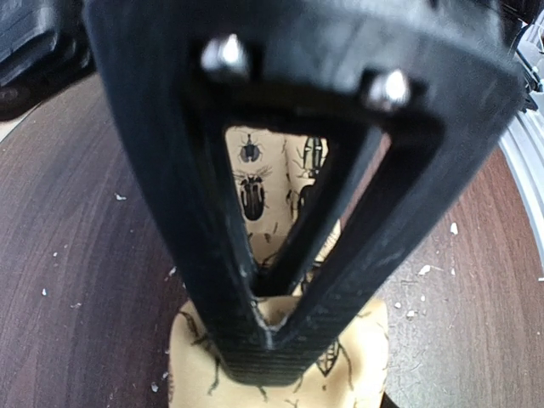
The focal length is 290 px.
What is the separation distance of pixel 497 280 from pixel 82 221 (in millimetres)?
224

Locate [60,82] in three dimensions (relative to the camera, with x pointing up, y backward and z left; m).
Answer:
(0.039, -0.062, 0.065)

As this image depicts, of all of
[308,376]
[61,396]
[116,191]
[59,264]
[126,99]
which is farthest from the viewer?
[116,191]

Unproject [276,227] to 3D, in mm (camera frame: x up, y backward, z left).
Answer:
(-6, -119, 1)

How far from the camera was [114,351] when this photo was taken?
0.323ft

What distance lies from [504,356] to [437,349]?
41mm

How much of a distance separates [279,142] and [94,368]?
0.14 metres

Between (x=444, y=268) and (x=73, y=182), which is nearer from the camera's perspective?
(x=444, y=268)

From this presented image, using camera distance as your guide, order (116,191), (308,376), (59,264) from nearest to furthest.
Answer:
(308,376) → (59,264) → (116,191)

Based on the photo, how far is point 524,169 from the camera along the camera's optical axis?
0.16 m

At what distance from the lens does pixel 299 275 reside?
0.269 feet

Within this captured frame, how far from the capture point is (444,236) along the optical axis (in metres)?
0.13

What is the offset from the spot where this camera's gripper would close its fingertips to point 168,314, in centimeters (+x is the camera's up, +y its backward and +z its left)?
(1.0, -1.6, 4.7)

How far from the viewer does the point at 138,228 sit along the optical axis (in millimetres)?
130

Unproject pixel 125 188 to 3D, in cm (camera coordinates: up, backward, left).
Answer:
(1.4, -14.3, 8.5)

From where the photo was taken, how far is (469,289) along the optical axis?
115mm

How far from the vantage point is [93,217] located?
0.13 m

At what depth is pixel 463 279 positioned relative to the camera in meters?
0.12

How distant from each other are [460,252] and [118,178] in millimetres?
190

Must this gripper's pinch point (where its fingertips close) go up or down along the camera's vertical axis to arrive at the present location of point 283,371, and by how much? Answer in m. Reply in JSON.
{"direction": "up", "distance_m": 0.017}

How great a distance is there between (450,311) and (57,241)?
0.20 meters

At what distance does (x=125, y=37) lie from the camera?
0.083 feet

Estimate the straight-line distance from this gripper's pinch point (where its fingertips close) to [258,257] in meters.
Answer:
0.04

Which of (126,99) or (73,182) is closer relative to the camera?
(126,99)

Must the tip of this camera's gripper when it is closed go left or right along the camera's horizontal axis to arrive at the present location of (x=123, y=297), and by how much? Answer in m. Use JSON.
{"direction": "left", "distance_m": 0.071}

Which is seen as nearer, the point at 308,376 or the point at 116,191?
the point at 308,376

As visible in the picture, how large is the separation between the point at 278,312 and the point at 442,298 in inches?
3.58
